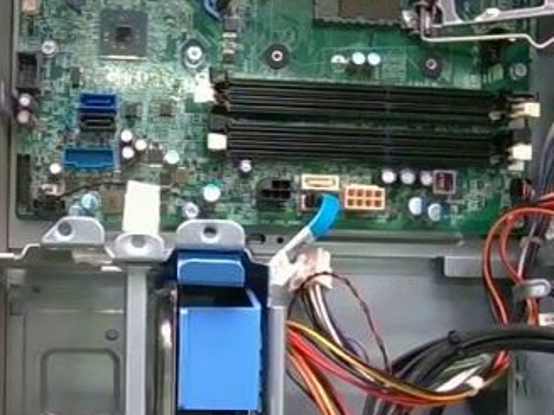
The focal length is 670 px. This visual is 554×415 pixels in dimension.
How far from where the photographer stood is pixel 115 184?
0.998 feet

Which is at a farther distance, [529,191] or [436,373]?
[529,191]

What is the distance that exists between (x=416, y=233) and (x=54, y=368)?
0.19m

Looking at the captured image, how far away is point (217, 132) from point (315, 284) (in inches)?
3.27

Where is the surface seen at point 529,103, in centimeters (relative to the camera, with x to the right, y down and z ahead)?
(11.5, -4.7, 32.8)

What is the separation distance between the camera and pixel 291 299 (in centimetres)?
32.2

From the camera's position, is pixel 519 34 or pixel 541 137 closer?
pixel 519 34

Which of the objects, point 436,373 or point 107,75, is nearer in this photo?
point 436,373

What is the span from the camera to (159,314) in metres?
0.17

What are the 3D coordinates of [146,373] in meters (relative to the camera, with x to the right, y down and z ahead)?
(-0.034, 0.043, 0.168)

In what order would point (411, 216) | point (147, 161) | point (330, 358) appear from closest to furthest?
point (330, 358) → point (147, 161) → point (411, 216)

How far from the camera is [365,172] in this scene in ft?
1.08

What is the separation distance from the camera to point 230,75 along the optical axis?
12.69 inches

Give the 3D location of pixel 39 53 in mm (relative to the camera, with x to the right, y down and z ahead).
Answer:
(-107, -70, 300)

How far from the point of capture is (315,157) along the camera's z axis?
0.32m

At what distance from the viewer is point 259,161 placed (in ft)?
1.05

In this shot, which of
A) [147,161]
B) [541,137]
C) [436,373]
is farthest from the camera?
[541,137]

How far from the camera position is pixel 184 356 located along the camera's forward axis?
164mm

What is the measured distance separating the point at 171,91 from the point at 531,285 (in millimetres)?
185

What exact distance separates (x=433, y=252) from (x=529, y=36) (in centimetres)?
11.2

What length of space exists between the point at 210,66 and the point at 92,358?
0.492 ft

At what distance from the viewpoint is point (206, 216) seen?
313 mm

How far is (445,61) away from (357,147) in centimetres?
6.4
